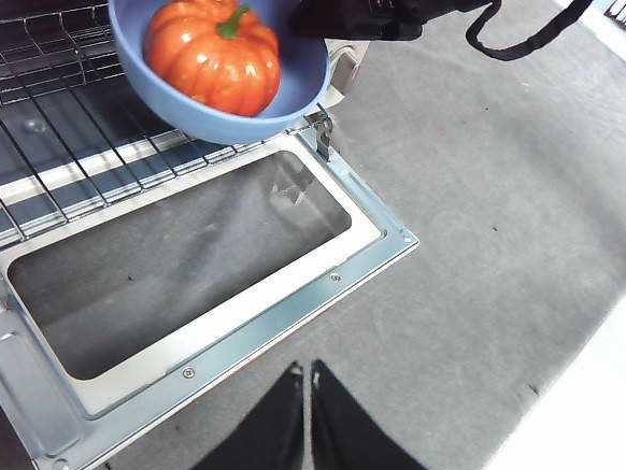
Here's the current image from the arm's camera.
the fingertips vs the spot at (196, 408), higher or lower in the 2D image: Higher
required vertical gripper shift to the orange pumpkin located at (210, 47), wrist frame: 8.7cm up
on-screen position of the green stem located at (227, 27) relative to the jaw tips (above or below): Above
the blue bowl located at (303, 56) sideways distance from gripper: 0.3cm to the left
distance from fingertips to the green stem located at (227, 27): 23.3cm
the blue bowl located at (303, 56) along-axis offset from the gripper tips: 25.3cm
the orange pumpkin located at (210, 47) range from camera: 28.5cm
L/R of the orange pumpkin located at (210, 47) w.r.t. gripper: Left
